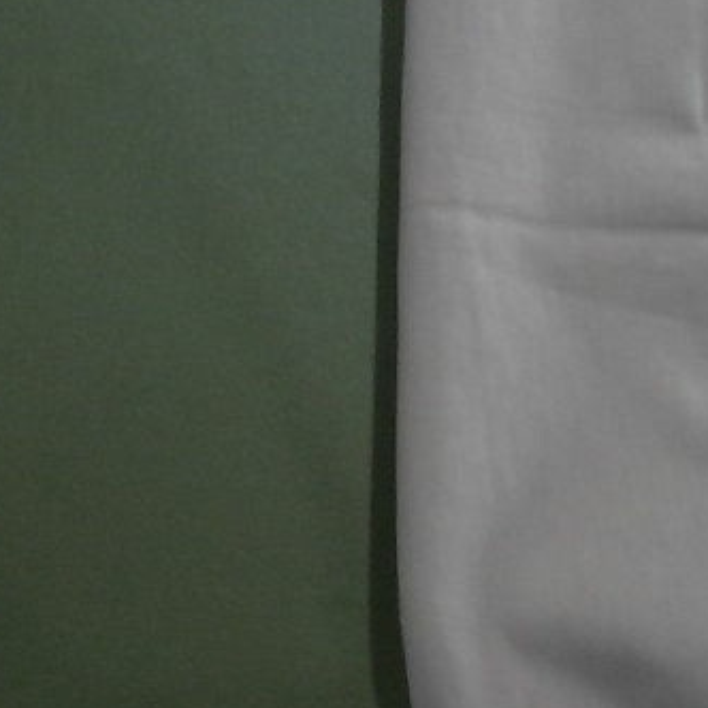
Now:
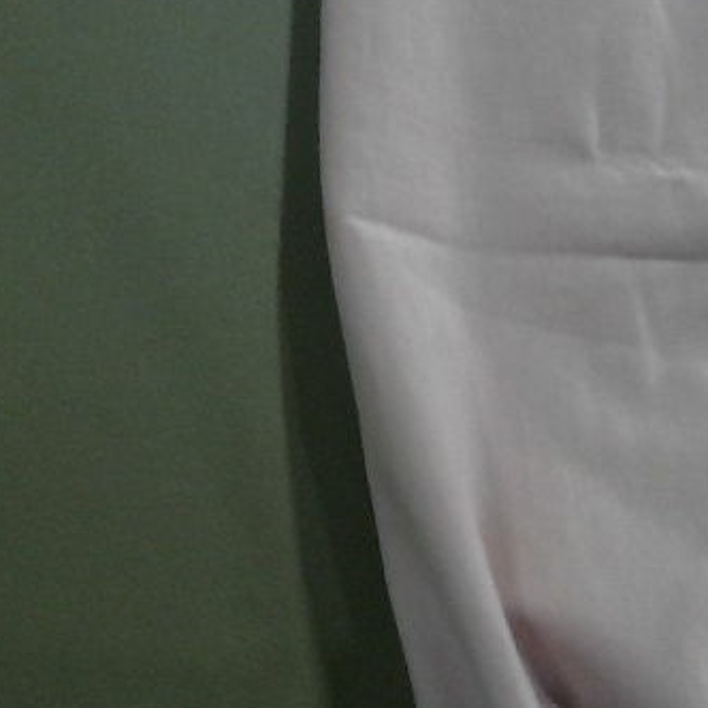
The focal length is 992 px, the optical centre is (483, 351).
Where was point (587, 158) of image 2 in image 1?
[692, 130]
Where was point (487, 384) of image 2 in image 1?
[589, 371]
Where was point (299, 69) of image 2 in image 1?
[388, 36]
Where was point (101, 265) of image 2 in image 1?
[184, 244]
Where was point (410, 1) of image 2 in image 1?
out of view
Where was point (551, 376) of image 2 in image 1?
[656, 362]
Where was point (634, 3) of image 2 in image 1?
out of view
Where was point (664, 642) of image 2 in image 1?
out of view
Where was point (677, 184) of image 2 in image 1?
out of view
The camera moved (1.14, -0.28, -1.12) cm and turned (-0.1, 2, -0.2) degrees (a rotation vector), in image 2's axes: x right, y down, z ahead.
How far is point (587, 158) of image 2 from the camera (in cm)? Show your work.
In image 1: (692, 130)
Lens distortion: small
Corrected for the turn = (692, 130) rotated by (0.1, -2, 0.2) degrees = (657, 130)
Shift in x = 657 - 587 = 70 px
Pixels from centre = 657 - 483 = 174 px
Depth = (focal length × move right - pixels from centre × move ahead) / shift = (992 × 1.14 - 174 × (-1.12)) / 70 = (1130.88 - (-194.88)) / 70 = 1325.76 / 70 = 18.9 cm
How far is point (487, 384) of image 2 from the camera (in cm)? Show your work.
In image 1: (589, 371)
Lens distortion: small
Corrected for the turn = (589, 371) rotated by (0.1, -2, 0.2) degrees = (554, 370)
Shift in x = 554 - 487 = 67 px
Pixels from centre = 554 - 483 = 71 px
Depth = (focal length × move right - pixels from centre × move ahead) / shift = (992 × 1.14 - 71 × (-1.12)) / 67 = (1130.88 - (-79.52)) / 67 = 1210.4 / 67 = 18.1 cm
